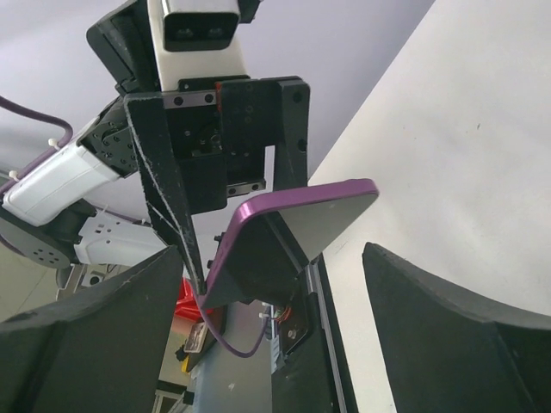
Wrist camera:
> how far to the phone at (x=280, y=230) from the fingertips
The phone at (x=280, y=230) is 1.2 cm away.
